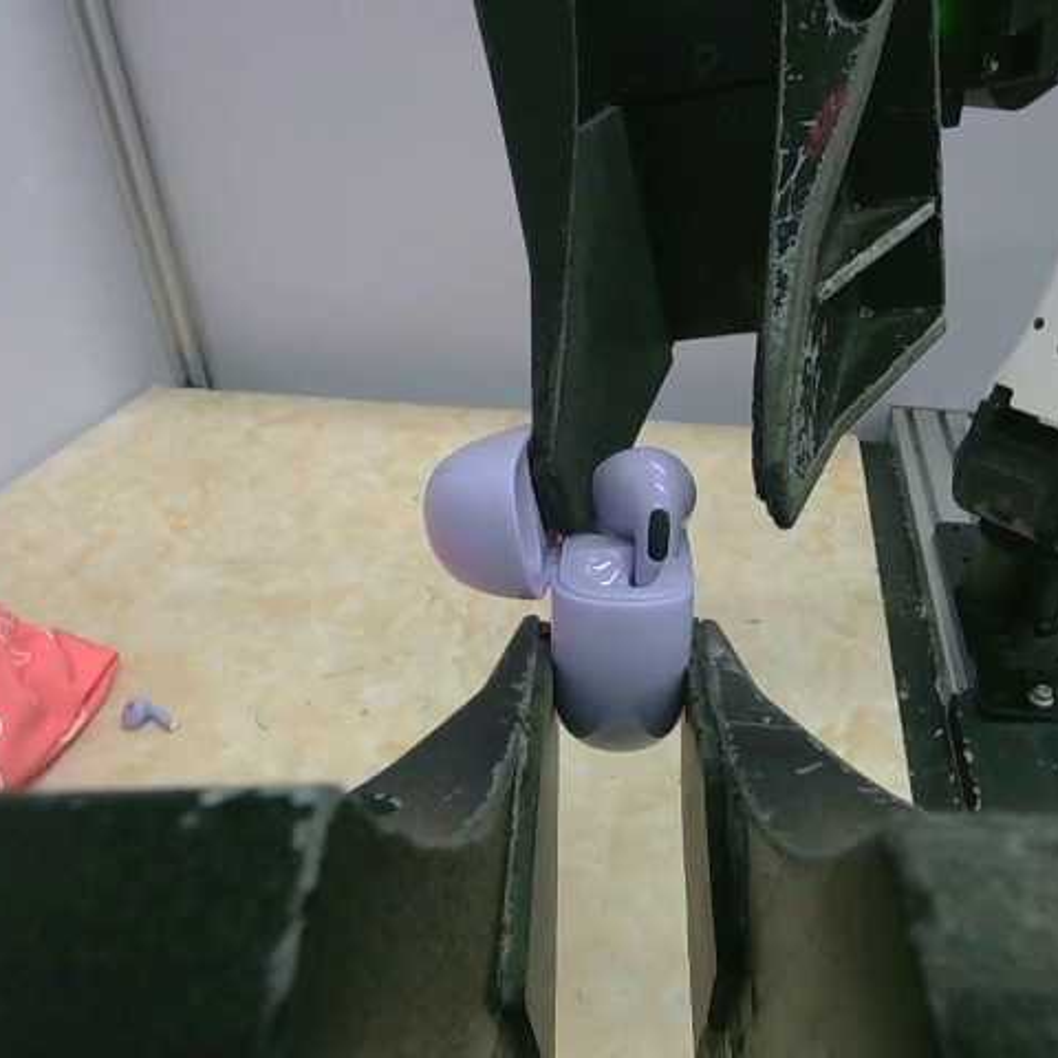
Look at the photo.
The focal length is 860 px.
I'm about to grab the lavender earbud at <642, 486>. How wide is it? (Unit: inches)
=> 0.6 in
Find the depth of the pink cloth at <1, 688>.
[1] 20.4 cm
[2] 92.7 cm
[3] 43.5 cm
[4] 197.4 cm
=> [3]
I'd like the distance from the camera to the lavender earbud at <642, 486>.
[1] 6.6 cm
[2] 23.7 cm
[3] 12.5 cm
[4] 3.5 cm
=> [3]
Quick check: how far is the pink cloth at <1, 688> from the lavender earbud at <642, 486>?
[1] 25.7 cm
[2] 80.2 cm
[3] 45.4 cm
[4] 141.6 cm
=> [3]
